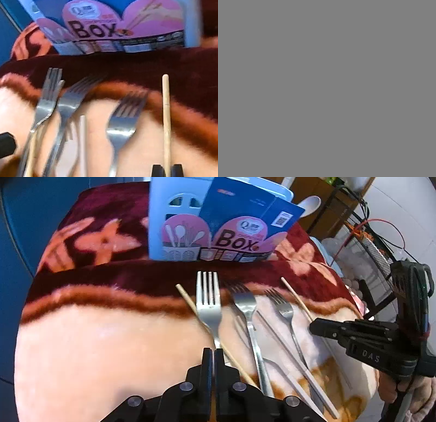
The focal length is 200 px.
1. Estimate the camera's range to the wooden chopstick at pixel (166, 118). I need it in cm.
13.6 centimetres
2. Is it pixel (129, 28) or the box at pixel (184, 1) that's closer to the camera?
the box at pixel (184, 1)
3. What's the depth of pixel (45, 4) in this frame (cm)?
17.8 centimetres
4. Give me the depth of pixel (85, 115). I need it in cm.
17.7 centimetres
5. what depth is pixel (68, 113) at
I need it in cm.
17.1 centimetres
